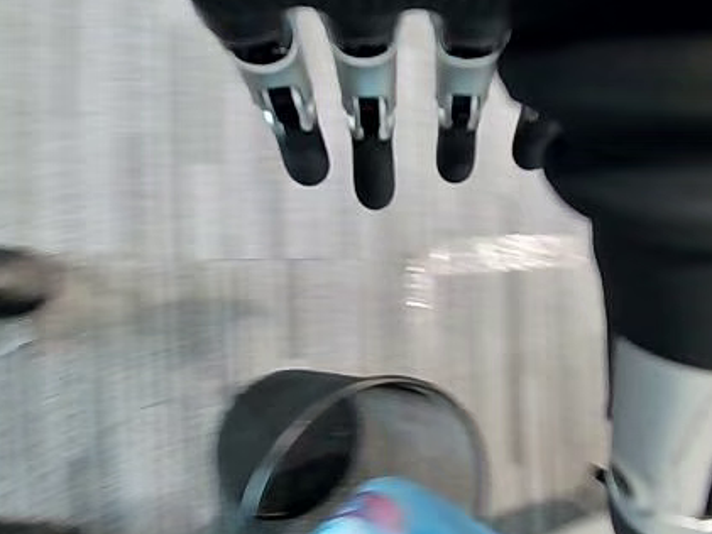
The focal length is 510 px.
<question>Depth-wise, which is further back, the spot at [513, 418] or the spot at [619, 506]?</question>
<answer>the spot at [513, 418]</answer>
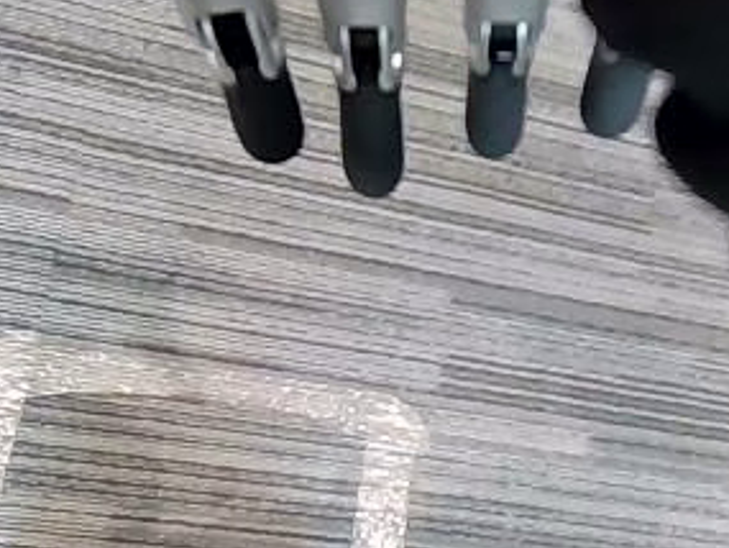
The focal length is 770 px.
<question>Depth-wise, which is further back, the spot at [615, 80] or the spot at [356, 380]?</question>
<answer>the spot at [356, 380]</answer>
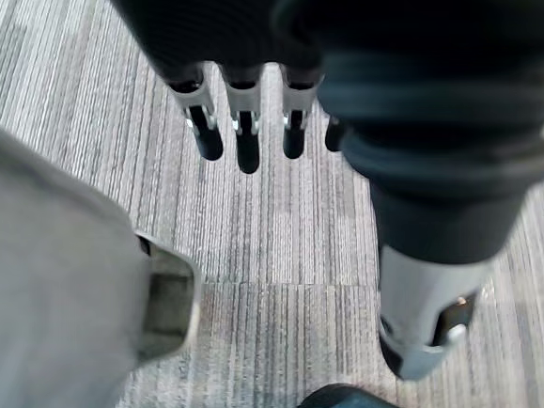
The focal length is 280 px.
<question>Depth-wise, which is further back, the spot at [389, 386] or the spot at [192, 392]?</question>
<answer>the spot at [389, 386]</answer>
